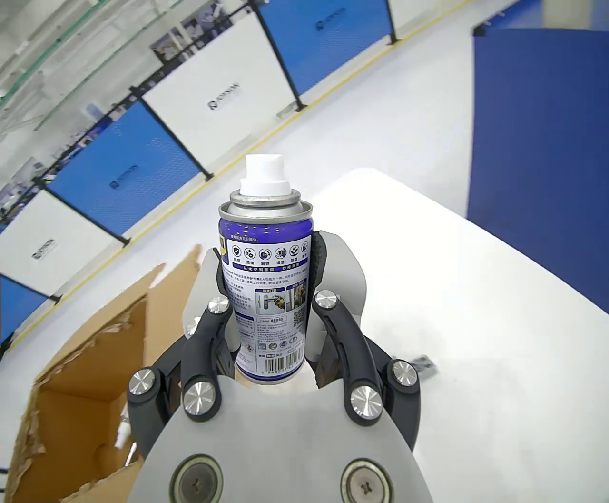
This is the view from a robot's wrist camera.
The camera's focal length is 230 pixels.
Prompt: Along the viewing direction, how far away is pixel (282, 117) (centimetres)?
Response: Looks like 269.5 centimetres.

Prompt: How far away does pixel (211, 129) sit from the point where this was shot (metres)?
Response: I'd estimate 2.513 metres.

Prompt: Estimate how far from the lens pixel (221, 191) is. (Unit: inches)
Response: Estimated at 96.8 inches.

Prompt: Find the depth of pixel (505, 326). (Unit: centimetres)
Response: The camera is 25.1 centimetres from pixel (505, 326).

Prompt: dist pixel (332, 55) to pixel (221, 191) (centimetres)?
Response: It's about 200.1 centimetres.

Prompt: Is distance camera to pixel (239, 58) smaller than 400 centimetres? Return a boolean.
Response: true

